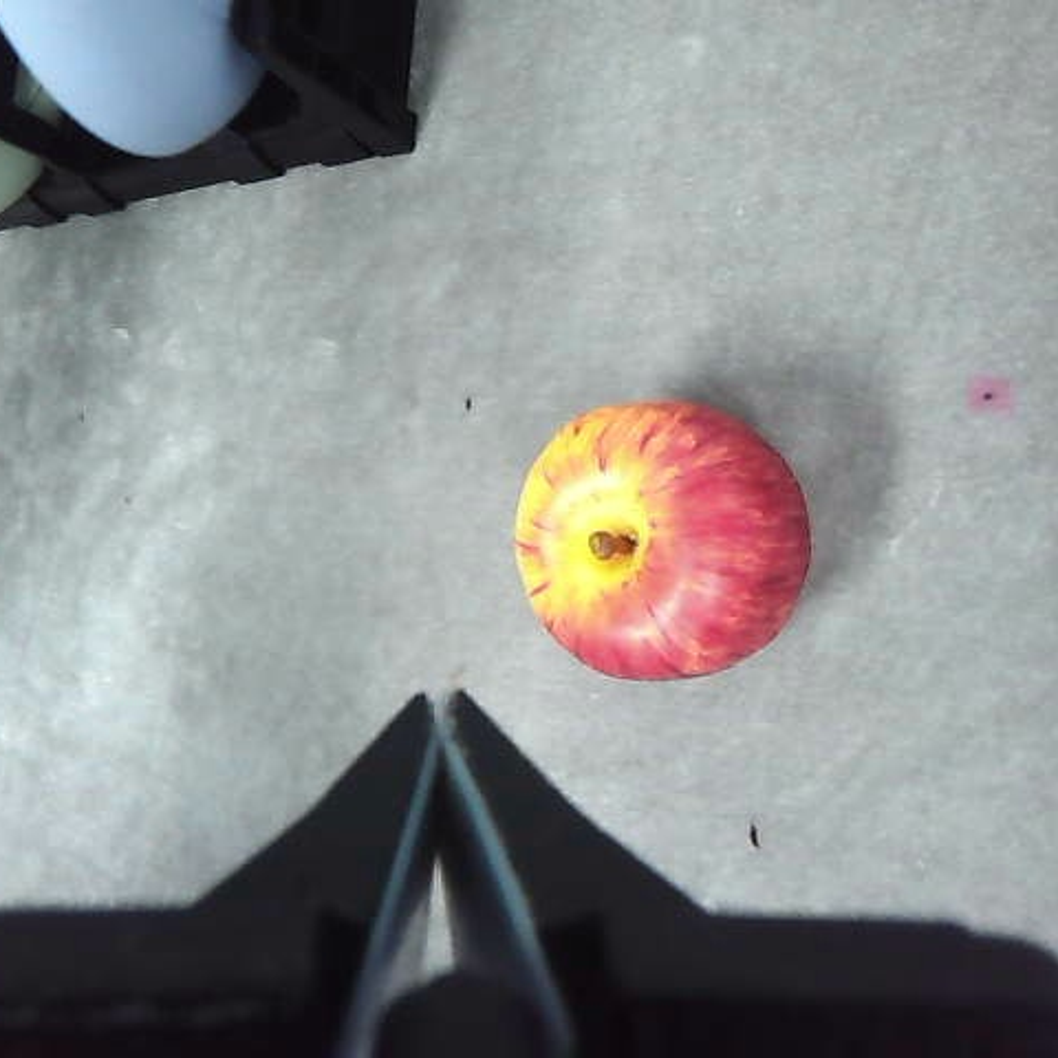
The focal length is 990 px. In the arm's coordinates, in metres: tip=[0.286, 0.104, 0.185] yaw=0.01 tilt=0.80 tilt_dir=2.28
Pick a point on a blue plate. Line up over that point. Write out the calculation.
Blue plate: at (131, 67)
Going straight down, the gripper lands at: (787, 733)
Gap right in the picture ≈ -0.142 m
Gap up in the picture ≈ 0.185 m
Picture right, in the arm's axes = (cos(yaw), sin(yaw)) = (cos(0.01), sin(0.01)) = (1.000, 0.010)
Picture up, in the arm's axes = (-sin(yaw), cos(yaw)) = (-0.010, 1.000)
Move = gap right * picture right + gap up * picture up = -0.142 * (1.000, 0.010) + 0.185 * (-0.010, 1.000) = (-0.144, 0.184) m
Target = tip + move = (0.286, 0.104) + (-0.144, 0.184) = (0.142, 0.288) m
Length of the move = sqrt((-0.144)^2 + 0.184^2) = 0.234 m
Lined up before the move (within 0.02 m)? 0.234 >= 0.02, so no
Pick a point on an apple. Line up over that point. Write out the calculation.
Apple: at (664, 541)
Going straight down, the gripper lands at: (787, 733)
Gap right in the picture ≈ -0.008 m
Gap up in the picture ≈ 0.043 m
Picture right, in the arm's axes = (cos(yaw), sin(yaw)) = (cos(0.01), sin(0.01)) = (1.000, 0.010)
Picture up, in the arm's axes = (-sin(yaw), cos(yaw)) = (-0.010, 1.000)
Move = gap right * picture right + gap up * picture up = -0.008 * (1.000, 0.010) + 0.043 * (-0.010, 1.000) = (-0.008, 0.043) m
Target = tip + move = (0.286, 0.104) + (-0.008, 0.043) = (0.278, 0.147) m
Length of the move = sqrt((-0.008)^2 + 0.043^2) = 0.044 m
Lined up before the move (within 0.02 m)? 0.044 >= 0.02, so no
